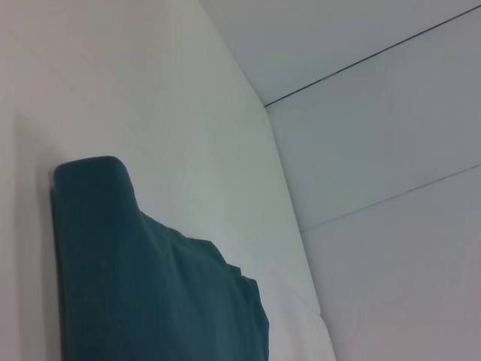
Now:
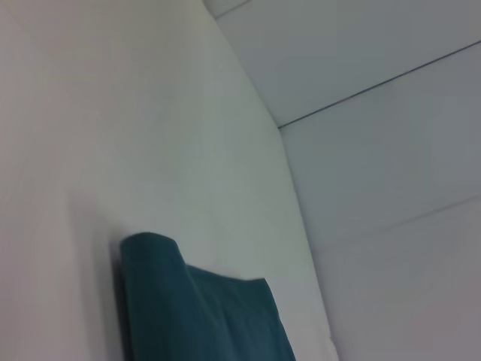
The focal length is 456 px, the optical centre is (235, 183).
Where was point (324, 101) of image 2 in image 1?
[311, 77]
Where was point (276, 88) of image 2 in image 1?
[262, 65]
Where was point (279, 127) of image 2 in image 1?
[265, 105]
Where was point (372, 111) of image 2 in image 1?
[359, 86]
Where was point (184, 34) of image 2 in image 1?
[163, 11]
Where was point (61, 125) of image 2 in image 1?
[28, 111]
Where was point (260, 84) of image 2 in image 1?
[245, 61]
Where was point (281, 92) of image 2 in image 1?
[267, 69]
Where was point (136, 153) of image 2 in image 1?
[111, 136]
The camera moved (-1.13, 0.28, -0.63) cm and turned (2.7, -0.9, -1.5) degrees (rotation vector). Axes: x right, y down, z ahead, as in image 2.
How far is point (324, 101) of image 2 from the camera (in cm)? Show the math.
In image 1: (311, 77)
Lens distortion: small
Without the rotation = (311, 77) rotated by (-2.7, 0.9, 1.5) degrees = (320, 101)
Disparity in x = 320 − 324 = -4 px, too small to triangulate
Estimated depth ≈ 115.7 cm
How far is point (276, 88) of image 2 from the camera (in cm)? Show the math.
In image 1: (262, 65)
Lens distortion: small
Without the rotation = (262, 65) rotated by (-2.7, 0.9, 1.5) degrees = (272, 88)
Disparity in x = 272 − 276 = -4 px, too small to triangulate
Estimated depth ≈ 110.6 cm
